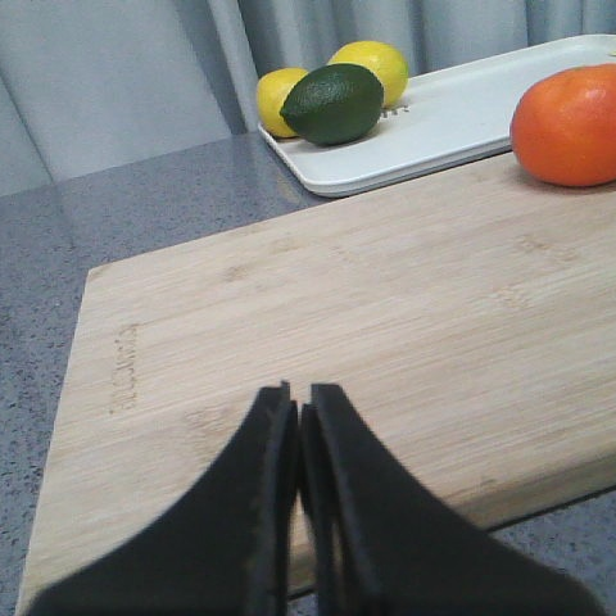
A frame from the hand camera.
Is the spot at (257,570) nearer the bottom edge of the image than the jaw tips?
yes
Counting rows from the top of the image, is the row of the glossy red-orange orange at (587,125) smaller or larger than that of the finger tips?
smaller
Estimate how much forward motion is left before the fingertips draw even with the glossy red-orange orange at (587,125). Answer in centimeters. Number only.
20.5
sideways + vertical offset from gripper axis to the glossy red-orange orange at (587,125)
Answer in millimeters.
138 to the right / 36 up
